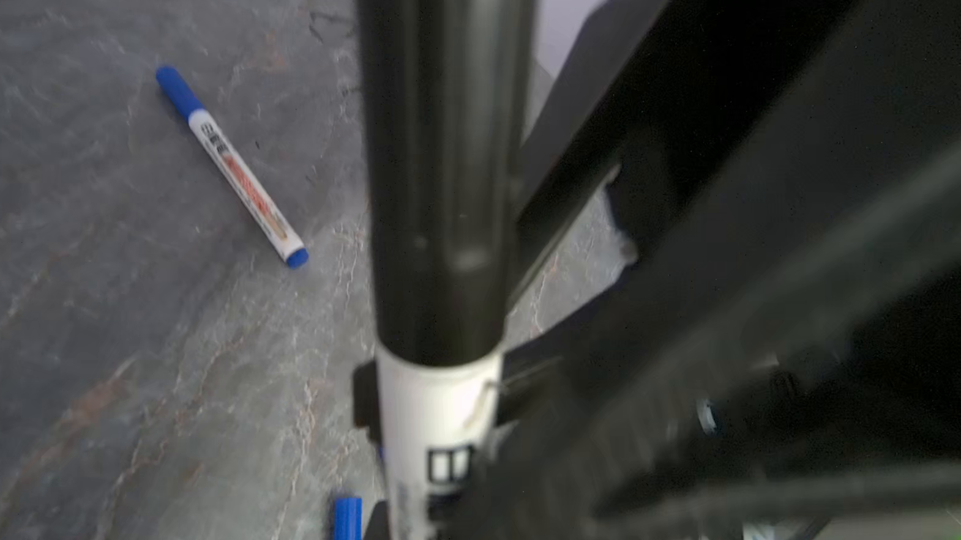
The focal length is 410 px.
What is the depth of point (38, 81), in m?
0.22
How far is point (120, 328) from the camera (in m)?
0.19
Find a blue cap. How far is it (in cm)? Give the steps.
Position in the image: (174, 85)
Edge pixels: (160, 67), (193, 112)
Size in pixels = sqrt((193 - 160)**2 + (112 - 67)**2) = 56 px
Actual size ~ 3.3 cm
Distance = focal length * actual size / size in pixels = 410 * 3.3 / 56 = 24.2 cm
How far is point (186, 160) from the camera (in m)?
0.24
